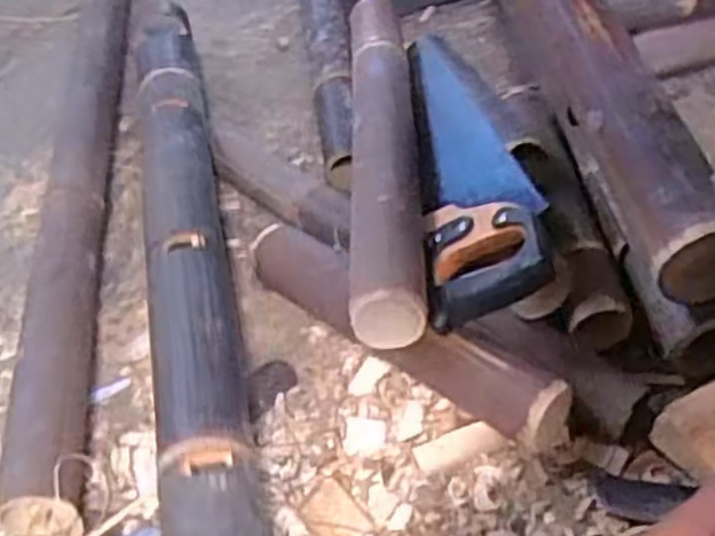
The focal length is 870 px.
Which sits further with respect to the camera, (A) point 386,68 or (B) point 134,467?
(A) point 386,68

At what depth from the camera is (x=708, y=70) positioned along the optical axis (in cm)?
99.1

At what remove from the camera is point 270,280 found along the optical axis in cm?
83.6

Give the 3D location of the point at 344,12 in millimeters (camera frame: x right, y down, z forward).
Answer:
(-15, -303, 1037)

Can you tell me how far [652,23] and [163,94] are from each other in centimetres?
52.9

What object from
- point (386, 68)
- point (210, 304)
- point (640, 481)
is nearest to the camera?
point (640, 481)

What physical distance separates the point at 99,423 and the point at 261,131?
15.40 inches

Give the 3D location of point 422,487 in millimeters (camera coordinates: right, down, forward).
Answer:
(52, 171, 675)

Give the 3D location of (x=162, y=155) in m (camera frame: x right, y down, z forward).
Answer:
(-0.176, -0.102, 0.803)

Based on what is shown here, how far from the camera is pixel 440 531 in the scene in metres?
0.65

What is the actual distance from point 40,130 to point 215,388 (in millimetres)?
487

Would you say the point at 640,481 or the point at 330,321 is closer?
the point at 640,481

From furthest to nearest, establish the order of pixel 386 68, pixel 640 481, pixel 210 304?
pixel 386 68
pixel 210 304
pixel 640 481

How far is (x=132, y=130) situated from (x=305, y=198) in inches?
11.09

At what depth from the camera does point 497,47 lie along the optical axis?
3.629 feet

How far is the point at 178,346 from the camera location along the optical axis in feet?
2.25

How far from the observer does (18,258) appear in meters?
0.87

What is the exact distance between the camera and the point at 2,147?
99.0 cm

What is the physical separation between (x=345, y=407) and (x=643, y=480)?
0.812 feet

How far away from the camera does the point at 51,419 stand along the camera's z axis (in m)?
0.71

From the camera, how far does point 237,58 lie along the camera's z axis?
109.1 centimetres

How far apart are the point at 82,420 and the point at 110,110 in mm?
423

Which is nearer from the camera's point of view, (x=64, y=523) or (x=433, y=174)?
(x=64, y=523)
